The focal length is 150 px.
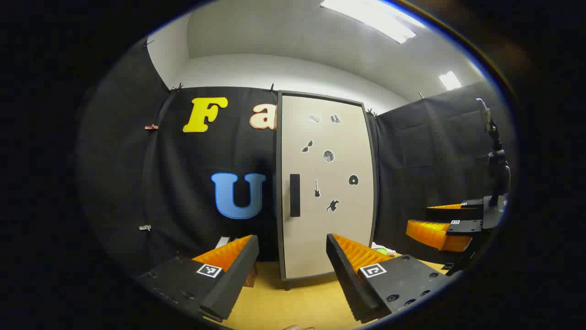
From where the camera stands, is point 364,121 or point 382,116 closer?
point 364,121

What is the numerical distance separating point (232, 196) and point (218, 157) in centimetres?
27.8

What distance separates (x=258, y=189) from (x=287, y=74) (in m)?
1.281

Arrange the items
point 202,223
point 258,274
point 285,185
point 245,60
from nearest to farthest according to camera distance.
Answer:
point 285,185 < point 258,274 < point 202,223 < point 245,60

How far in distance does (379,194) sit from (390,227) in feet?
1.338

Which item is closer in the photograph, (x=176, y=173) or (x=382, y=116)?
(x=176, y=173)

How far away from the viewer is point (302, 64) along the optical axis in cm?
132.0

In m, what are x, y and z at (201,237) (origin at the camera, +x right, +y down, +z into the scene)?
(-0.558, 0.495, 0.682)

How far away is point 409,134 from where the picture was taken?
40.29 inches

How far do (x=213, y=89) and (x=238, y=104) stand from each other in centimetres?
27.8

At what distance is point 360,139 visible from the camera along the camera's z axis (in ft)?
1.775

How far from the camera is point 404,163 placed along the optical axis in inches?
41.84

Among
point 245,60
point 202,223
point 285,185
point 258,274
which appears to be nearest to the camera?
point 285,185

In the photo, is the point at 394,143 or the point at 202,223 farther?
the point at 394,143

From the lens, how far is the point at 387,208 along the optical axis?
1134mm

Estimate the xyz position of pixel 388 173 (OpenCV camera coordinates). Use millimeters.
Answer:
(950, 65, 1200)

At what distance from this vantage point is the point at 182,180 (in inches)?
27.12

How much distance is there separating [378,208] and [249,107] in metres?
1.533

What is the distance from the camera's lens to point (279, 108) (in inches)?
19.98

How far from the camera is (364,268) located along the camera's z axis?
6.2cm

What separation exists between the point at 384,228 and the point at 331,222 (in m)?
1.088

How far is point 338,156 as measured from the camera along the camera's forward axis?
51.0 centimetres

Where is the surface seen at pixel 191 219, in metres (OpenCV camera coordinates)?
(-0.603, 0.359, 0.677)
